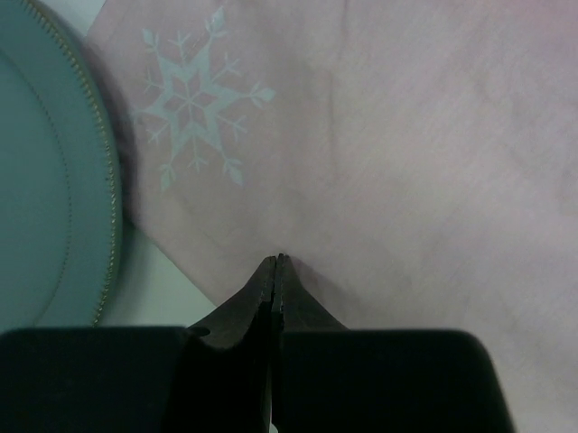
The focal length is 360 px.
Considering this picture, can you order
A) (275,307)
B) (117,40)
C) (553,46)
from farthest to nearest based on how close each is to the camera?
(117,40) > (553,46) > (275,307)

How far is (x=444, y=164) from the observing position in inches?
5.13

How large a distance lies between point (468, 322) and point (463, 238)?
32 mm

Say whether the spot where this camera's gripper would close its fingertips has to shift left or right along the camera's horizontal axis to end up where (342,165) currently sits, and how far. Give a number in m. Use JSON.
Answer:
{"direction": "right", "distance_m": 0.025}

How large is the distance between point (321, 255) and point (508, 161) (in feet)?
0.25

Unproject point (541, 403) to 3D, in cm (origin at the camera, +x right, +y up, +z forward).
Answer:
(9.3, -6.9, 13.1)

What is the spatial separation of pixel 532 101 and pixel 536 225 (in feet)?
0.14

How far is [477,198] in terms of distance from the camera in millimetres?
129

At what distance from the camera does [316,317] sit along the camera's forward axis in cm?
8.4

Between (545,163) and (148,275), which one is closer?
(545,163)

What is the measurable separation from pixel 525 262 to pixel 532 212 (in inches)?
0.73

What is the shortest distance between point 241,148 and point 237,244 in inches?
1.58

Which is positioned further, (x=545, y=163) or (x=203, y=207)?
(x=203, y=207)

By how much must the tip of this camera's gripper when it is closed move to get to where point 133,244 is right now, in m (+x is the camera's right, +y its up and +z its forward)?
(-0.065, 0.008, 0.010)

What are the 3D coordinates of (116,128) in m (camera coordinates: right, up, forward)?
(-0.076, 0.040, 0.155)

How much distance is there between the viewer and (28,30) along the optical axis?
14.6 cm

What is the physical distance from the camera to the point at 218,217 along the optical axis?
0.15m

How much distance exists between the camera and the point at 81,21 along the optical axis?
6.06 inches

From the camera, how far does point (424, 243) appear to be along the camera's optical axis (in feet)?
0.44

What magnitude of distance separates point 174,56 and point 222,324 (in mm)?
118

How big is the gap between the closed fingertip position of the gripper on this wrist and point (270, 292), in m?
0.05

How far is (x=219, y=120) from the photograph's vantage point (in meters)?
0.15

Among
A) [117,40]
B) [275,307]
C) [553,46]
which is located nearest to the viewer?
[275,307]

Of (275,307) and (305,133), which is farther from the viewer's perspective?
(305,133)

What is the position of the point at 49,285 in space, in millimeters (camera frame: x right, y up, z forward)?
(-109, -30, 159)

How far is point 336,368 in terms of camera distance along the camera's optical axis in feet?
0.10

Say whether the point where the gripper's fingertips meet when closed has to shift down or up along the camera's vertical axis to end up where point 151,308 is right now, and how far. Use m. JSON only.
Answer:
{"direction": "down", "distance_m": 0.021}
